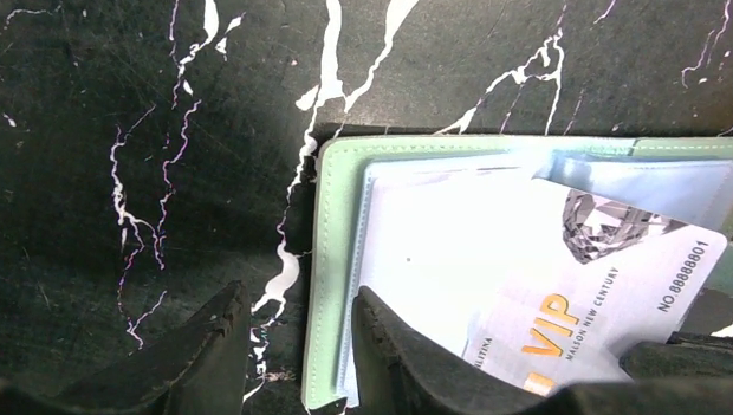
Query: Let me know the depth of the whitish VIP card at (590, 294).
a: 0.655m
b: 0.086m
c: 0.333m
d: 0.169m
Result: d
Query: How far away from the viewer does the table at (51, 123) sit?
a: 0.178m
b: 0.124m
c: 0.086m
d: 0.060m
Result: b
Query: What's the camera's distance to the point at (576, 279)?
a: 0.437m
b: 0.701m
c: 0.273m
d: 0.170m
Result: d
